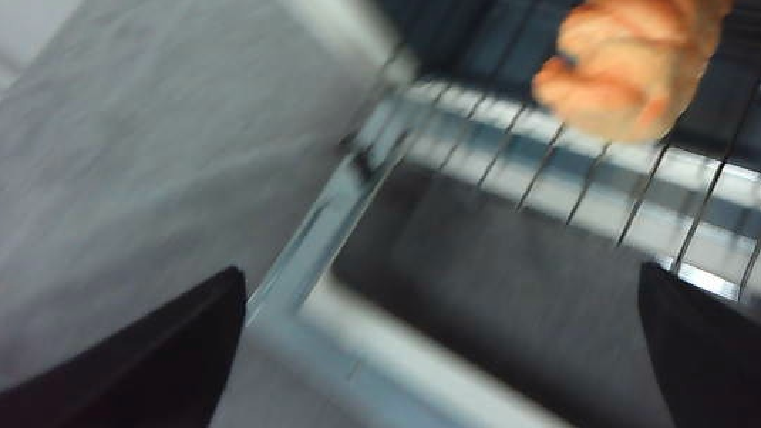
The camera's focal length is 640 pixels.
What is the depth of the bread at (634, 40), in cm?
24.8
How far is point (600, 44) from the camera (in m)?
0.243
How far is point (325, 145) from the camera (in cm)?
44.5
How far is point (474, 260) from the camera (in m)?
0.355
